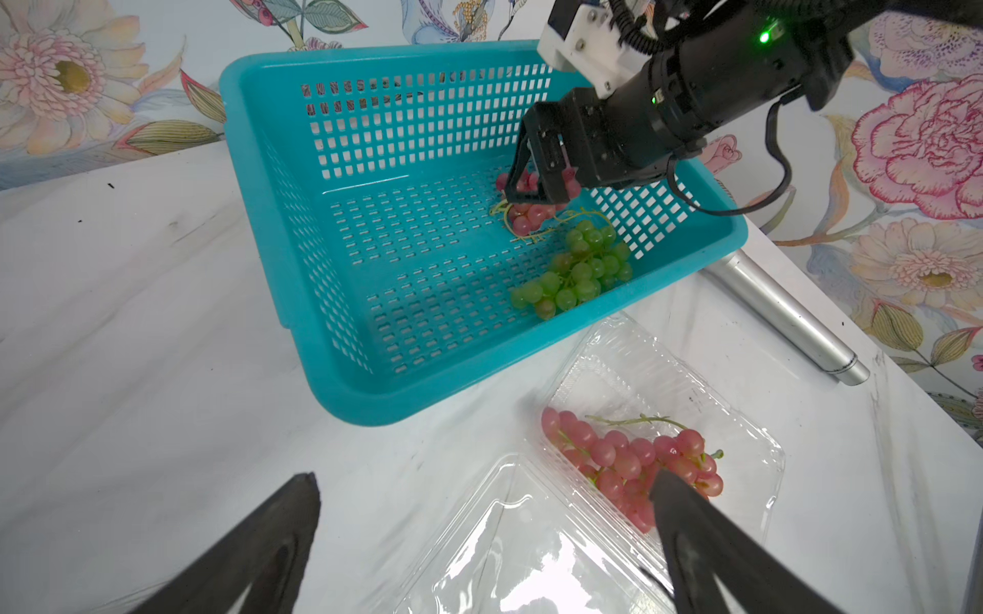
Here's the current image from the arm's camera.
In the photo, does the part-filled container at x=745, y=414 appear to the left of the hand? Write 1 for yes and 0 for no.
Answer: 0
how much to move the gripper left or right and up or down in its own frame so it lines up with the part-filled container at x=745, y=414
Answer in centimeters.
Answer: right 24.8 cm; down 15.4 cm
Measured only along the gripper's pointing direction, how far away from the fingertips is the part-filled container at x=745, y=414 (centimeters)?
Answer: ~18.6 cm
